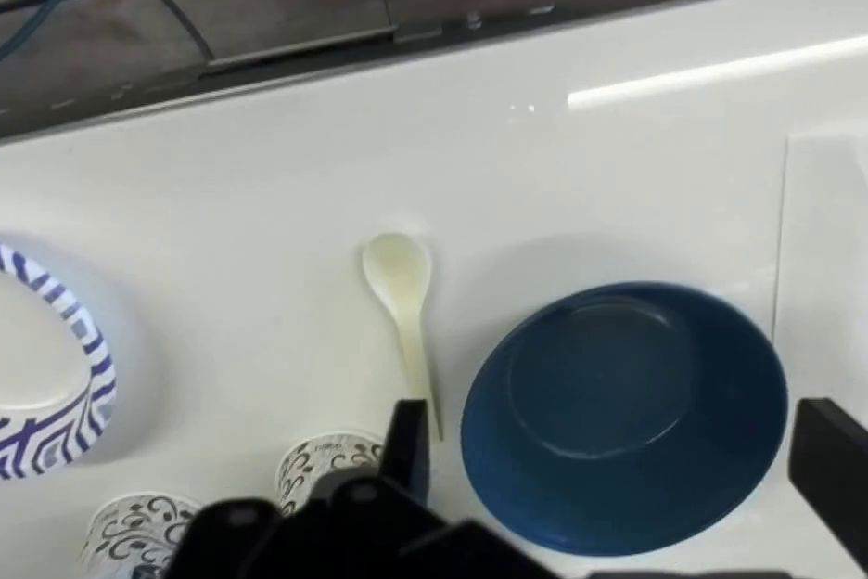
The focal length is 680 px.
Query: As the camera sees it, how much left or right, up or down, and forward or back does the paper cup at (137, 523) need to travel to get to the blue bowl at (624, 418)? Use m. Use signs: + is right and up and forward. Answer in JSON.
Result: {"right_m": 0.303, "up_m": 0.063, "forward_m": 0.012}
Query: The blue bowl at (624, 418) narrower than 0.1 m? Answer in JSON.
Result: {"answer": false}
